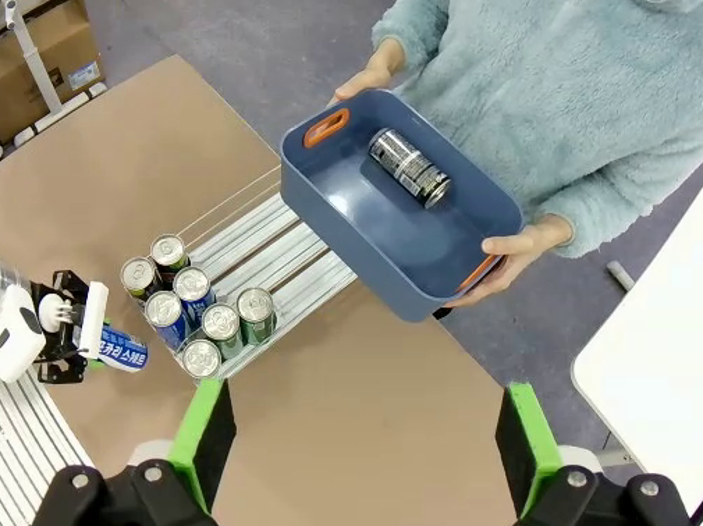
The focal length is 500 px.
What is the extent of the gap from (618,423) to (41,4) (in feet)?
8.177

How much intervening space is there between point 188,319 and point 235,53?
6.110 ft

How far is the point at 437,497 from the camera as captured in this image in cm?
72.6

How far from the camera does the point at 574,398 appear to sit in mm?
1760

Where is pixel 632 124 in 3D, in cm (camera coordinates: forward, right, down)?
(55.2, 35.9, -17.6)

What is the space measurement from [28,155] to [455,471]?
1014 mm

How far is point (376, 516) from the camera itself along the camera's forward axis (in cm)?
70.4

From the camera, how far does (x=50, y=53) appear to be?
5.570 ft

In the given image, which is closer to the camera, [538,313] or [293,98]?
[538,313]

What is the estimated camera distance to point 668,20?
1.475 feet

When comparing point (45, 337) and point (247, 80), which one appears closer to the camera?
point (45, 337)

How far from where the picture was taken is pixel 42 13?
169.5 cm

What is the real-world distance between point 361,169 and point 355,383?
33.7cm

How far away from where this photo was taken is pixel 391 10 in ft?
2.538

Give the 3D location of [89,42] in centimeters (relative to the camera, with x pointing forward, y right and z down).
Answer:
(180.3, -113.0, -94.4)

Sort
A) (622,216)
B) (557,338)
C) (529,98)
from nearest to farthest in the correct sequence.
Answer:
(529,98)
(622,216)
(557,338)

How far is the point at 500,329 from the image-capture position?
1842mm
